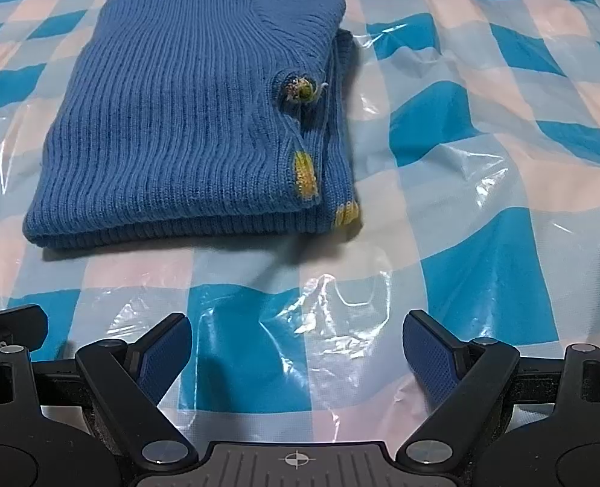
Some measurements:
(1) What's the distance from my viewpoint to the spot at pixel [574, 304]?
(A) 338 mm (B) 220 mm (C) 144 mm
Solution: C
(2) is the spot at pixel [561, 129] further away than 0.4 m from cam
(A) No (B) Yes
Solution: A
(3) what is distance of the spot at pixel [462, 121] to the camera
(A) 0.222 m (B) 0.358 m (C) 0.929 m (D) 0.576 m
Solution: A
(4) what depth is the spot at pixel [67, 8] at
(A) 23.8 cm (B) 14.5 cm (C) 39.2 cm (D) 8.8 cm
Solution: C
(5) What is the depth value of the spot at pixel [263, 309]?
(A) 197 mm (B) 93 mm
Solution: A
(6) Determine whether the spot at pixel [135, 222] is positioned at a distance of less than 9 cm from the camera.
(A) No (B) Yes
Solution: A
